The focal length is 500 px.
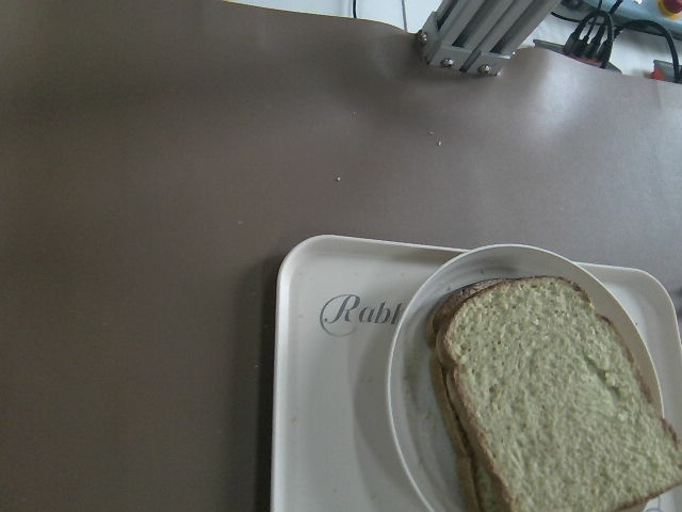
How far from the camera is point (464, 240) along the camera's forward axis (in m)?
0.357

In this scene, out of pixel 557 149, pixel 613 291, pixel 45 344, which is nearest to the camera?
pixel 45 344

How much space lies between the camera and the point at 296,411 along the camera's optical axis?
29.0 centimetres

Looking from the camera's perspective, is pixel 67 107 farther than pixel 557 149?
No

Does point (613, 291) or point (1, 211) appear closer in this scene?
point (1, 211)

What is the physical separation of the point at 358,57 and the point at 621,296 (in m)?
0.272

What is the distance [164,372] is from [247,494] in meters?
0.081

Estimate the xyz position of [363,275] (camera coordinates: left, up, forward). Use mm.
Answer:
(-15, -11, 325)

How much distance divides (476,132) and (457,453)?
23.5 cm

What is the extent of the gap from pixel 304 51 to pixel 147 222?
17.0cm

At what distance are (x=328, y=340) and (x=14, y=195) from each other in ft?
0.652

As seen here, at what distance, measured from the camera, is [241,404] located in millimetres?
284

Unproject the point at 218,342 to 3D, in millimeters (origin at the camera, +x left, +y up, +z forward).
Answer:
(71, -49, 289)

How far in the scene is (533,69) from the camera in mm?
423

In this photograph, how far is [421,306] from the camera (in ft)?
1.083

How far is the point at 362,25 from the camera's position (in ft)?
1.259

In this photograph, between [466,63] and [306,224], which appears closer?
[306,224]

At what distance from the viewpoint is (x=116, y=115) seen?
12.14 inches

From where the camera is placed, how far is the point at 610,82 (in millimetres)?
447

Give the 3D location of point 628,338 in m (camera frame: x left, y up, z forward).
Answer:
(-0.205, -0.057, 0.354)

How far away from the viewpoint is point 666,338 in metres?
0.380

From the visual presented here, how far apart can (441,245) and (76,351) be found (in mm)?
237

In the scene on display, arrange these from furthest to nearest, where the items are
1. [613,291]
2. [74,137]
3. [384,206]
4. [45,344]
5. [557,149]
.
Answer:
[557,149] > [613,291] > [384,206] > [74,137] > [45,344]
